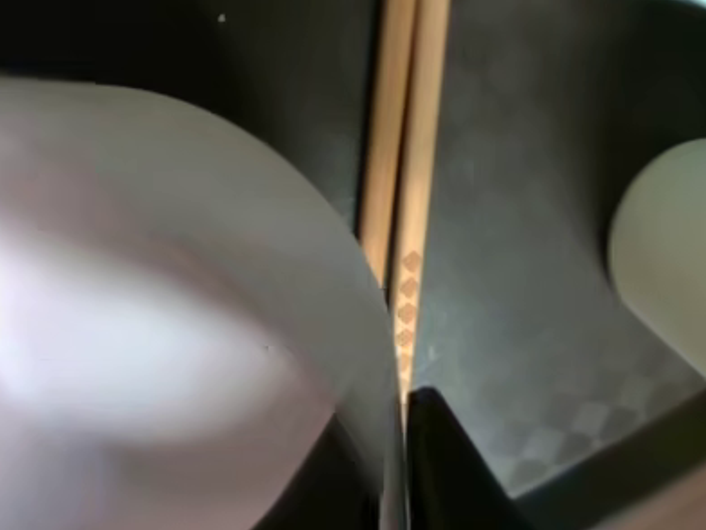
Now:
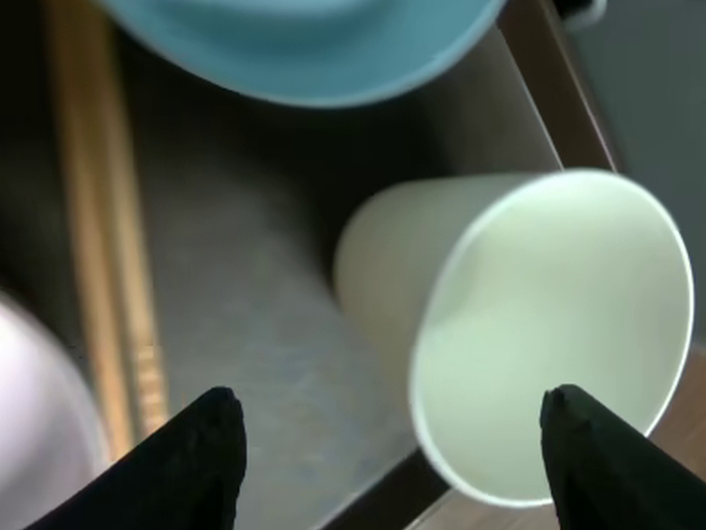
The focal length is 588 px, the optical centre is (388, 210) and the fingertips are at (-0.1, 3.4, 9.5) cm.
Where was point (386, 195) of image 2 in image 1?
[698, 153]
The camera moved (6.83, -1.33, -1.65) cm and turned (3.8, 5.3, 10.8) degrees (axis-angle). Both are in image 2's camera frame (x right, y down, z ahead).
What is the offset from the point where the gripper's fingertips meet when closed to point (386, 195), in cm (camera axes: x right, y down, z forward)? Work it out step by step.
Match in image 1: (698, 153)
Lens distortion: small
With the camera's turn undone = (698, 153) rotated by (-3.8, -5.3, -10.8) degrees = (618, 144)
Shift in x = 618 - 386 = 232 px
Pixels from centre = 618 - 388 = 230 px
Depth = (focal length · move right - pixels from centre · move ahead) / shift = (588 · 6.83 - 230 · (-1.65)) / 232 = (4016.04 - (-379.5)) / 232 = 4395.54 / 232 = 18.9 cm
Right of the camera = (x - centre x) · depth / focal length = (386 - 388) · 18.9 / 588 = -0.1 cm
Down from the camera = (y - centre y) · depth / focal length = (195 - 210) · 18.9 / 588 = -0.5 cm
Offset = (right, down, depth) - fingertips = (-0.1, -0.5, 18.9) - (-0.1, 3.4, 9.5) = (0.0, -3.9, 9.4) cm
Between the fingers? no
